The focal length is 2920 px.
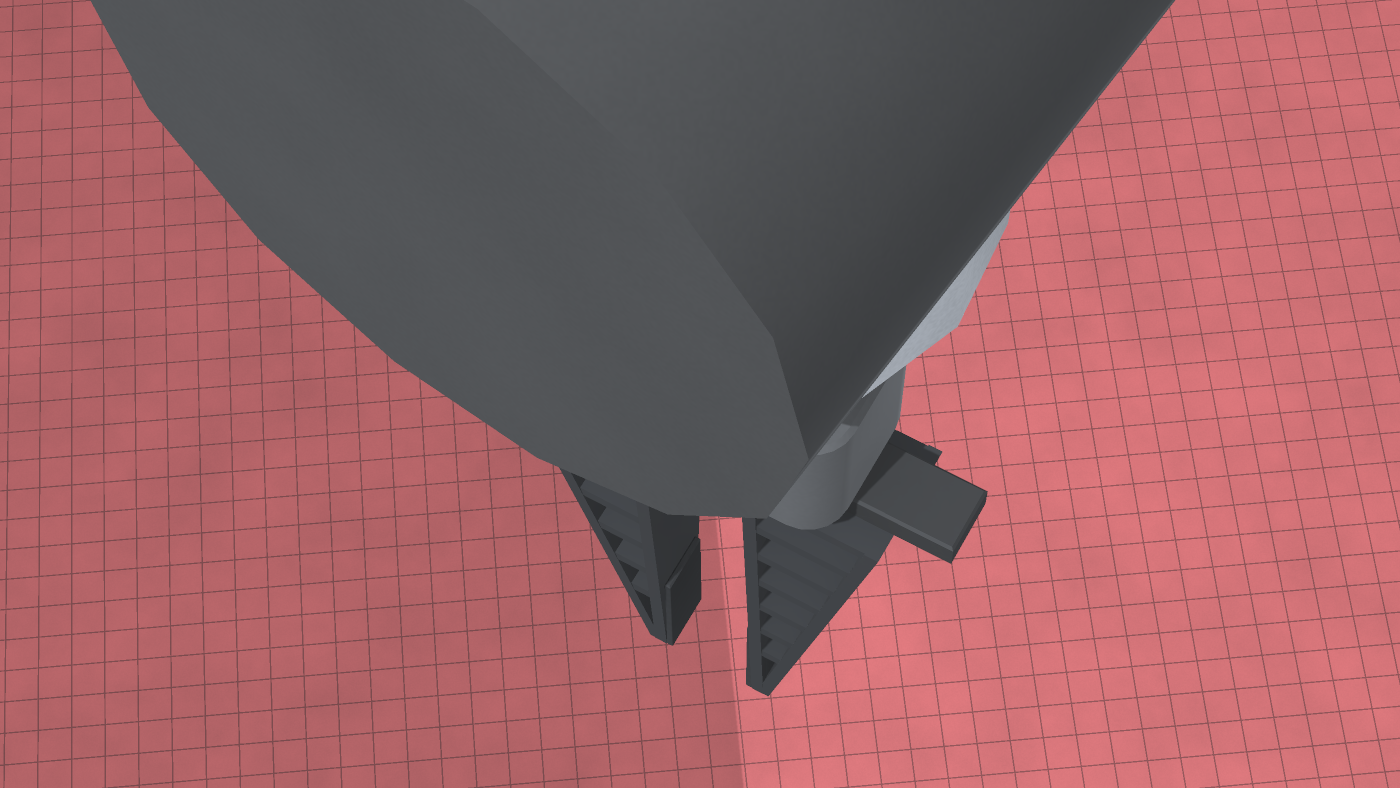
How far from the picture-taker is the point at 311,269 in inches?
15.19

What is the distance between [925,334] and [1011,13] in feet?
0.296

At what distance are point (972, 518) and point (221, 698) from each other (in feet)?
4.105

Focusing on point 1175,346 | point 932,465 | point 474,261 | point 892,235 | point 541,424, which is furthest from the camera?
point 1175,346

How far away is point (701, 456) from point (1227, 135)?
5.067 feet

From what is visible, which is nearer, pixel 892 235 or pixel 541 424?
pixel 892 235

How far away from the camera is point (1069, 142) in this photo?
1844mm

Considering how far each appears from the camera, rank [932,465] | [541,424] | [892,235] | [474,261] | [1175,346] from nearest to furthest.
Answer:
[892,235] → [474,261] → [541,424] → [932,465] → [1175,346]

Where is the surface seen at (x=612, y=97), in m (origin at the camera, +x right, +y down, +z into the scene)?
(-0.009, -0.030, 0.295)

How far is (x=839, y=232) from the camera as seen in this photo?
1.025 ft

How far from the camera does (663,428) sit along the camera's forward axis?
1.146 ft

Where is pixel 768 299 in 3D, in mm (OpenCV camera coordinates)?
(7, -10, 307)

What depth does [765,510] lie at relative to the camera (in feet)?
1.145

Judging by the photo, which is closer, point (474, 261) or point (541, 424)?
point (474, 261)

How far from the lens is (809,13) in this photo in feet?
1.002

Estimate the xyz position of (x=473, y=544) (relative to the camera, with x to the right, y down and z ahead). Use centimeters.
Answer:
(-13.4, 8.9, 172.3)

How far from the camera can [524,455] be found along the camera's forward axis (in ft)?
5.737

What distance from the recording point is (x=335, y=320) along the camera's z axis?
5.867ft

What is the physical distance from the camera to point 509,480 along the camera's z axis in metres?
1.742

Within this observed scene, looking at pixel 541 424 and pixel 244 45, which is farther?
pixel 541 424

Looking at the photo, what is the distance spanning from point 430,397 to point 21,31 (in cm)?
37.8

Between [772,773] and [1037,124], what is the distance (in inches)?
52.98

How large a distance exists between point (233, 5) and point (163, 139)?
5.063 feet
